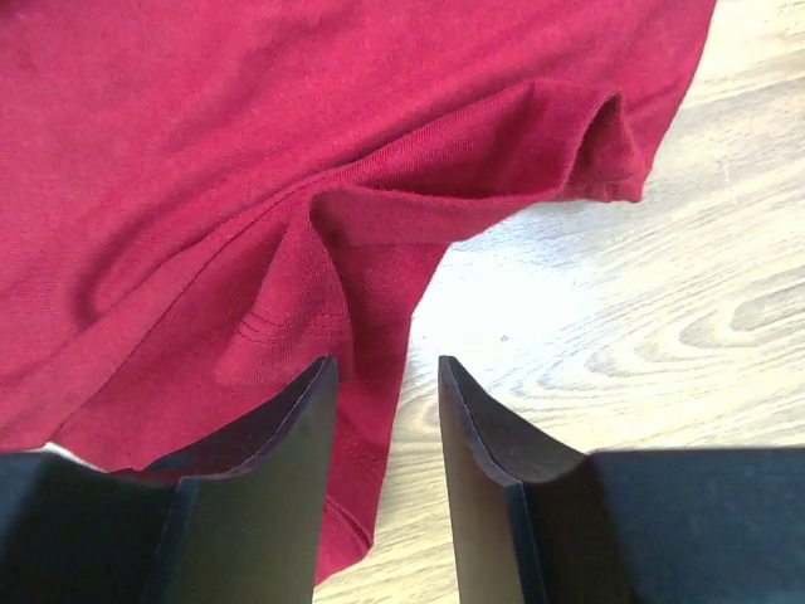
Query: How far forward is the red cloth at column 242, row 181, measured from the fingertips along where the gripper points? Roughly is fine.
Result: 5 centimetres
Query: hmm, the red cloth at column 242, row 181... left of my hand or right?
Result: left
